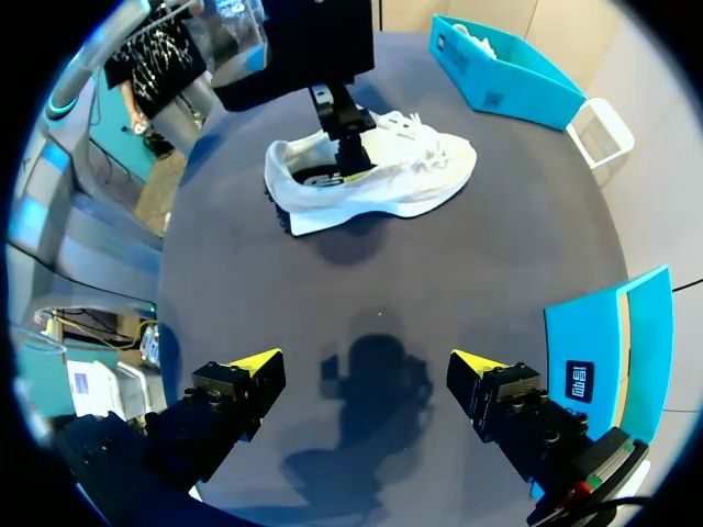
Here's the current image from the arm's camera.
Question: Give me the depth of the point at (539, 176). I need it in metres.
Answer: 0.321 metres from the camera.

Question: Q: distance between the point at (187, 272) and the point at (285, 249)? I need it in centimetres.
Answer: Straight line: 19.1 centimetres.

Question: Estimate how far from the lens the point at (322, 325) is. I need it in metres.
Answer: Roughly 0.276 metres from the viewpoint.

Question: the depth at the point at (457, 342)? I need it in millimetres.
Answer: Looks like 264 millimetres.

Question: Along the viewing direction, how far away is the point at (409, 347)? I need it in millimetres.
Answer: About 266 millimetres.

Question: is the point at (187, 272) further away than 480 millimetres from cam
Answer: No.

